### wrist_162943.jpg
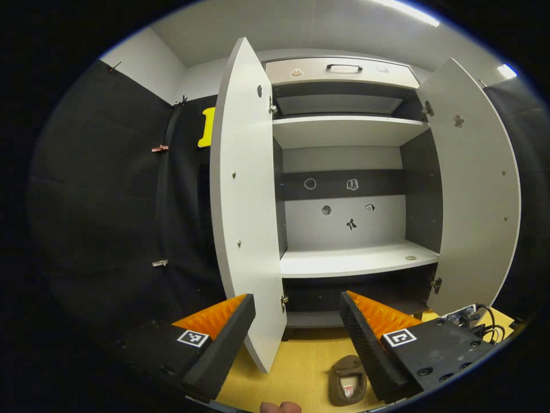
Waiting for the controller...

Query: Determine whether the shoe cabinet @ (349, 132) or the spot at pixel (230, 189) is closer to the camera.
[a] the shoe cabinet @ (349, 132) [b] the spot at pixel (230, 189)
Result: b
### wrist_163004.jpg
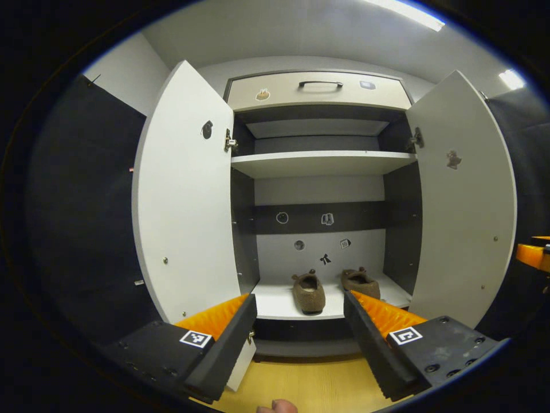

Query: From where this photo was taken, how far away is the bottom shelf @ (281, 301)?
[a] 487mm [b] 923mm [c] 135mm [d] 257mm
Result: a
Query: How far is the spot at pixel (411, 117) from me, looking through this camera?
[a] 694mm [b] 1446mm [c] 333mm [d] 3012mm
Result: c
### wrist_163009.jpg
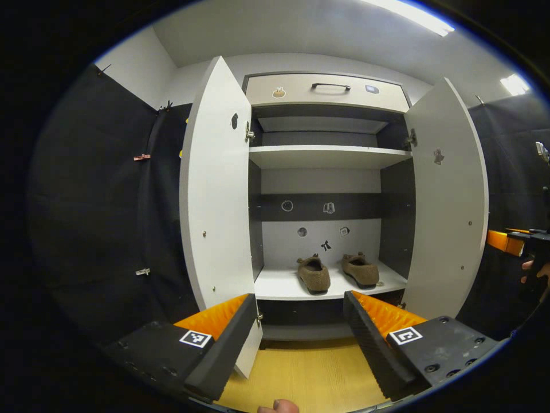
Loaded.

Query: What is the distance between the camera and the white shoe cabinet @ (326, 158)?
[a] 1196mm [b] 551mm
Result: b
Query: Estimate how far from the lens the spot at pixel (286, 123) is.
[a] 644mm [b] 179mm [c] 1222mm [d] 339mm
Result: a
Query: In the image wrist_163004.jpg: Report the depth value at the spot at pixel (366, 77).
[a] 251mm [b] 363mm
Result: b
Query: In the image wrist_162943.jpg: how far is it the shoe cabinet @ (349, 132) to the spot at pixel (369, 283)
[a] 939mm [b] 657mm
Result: b
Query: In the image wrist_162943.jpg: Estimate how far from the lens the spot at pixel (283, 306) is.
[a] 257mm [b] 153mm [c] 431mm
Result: c
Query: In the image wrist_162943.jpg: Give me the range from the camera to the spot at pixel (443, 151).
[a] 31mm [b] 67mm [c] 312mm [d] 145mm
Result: c
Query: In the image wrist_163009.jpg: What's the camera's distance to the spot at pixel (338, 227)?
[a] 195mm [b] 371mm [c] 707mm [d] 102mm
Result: c
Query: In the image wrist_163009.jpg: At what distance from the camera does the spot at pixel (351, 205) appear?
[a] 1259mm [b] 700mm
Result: b
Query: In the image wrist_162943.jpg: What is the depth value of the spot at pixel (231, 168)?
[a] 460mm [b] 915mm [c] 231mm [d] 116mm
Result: c
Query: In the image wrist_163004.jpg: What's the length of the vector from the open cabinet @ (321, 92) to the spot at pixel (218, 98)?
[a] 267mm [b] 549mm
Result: a
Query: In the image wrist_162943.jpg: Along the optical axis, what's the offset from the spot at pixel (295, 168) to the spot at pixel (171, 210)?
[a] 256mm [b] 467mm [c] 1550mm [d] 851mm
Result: a
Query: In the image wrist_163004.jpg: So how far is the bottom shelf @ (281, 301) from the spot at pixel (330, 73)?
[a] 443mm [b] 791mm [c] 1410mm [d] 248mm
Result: b
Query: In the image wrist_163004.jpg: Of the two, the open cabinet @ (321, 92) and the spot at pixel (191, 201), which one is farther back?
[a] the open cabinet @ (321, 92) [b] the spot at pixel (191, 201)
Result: a
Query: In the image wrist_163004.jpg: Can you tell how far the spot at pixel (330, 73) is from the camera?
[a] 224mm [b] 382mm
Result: b
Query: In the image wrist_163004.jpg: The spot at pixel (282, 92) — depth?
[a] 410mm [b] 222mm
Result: a
